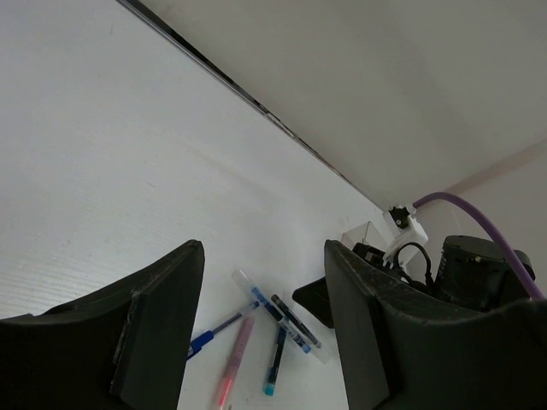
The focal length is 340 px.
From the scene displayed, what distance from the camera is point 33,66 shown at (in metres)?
0.332

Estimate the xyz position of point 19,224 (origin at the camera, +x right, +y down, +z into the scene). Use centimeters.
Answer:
(-20.5, 1.1, 26.5)

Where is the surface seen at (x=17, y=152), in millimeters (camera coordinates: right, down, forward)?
(-224, -50, 286)

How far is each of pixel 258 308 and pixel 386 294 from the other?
354 millimetres

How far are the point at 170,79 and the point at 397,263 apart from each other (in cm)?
39.7

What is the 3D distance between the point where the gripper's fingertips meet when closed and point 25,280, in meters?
0.215

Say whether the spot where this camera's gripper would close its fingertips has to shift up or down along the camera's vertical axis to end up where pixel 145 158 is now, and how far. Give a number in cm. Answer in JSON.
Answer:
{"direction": "up", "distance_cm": 7.6}

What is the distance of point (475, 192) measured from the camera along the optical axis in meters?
0.889

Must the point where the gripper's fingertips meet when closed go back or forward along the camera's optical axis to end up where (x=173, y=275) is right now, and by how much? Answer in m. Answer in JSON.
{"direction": "back", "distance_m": 0.045}

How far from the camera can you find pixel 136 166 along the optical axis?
0.373 m

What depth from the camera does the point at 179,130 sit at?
17.73 inches

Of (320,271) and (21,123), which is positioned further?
(320,271)

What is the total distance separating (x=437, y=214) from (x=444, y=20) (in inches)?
21.53

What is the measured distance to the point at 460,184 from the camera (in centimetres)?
91.2

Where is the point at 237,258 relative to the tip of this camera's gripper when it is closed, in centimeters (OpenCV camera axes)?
(-4.4, 4.6, 27.9)

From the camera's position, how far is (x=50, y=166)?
0.992 ft

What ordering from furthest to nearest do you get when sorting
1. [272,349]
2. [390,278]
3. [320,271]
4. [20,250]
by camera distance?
1. [320,271]
2. [272,349]
3. [20,250]
4. [390,278]

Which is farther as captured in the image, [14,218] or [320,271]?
[320,271]

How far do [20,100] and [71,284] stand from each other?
18.1cm

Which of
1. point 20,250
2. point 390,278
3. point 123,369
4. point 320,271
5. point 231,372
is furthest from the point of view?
point 320,271

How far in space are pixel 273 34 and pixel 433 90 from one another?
34.2 cm

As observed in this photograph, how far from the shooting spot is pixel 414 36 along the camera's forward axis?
1.874 feet

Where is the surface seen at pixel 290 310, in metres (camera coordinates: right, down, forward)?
(0.019, 0.132, 0.439)

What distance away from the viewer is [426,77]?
25.15 inches

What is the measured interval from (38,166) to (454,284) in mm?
382

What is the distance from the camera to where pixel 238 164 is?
0.517 meters

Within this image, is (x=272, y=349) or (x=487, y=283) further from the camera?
(x=272, y=349)
